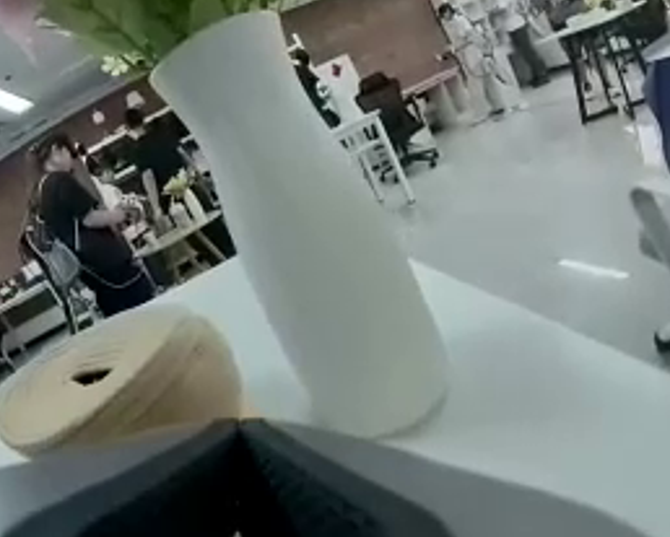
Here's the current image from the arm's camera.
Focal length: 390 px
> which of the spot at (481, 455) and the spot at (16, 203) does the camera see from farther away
The spot at (16, 203).
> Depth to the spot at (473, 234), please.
2.36 m.
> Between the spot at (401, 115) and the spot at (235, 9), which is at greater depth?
The spot at (401, 115).
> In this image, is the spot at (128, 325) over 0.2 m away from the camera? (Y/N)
Y.
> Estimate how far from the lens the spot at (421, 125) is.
4.03 m.
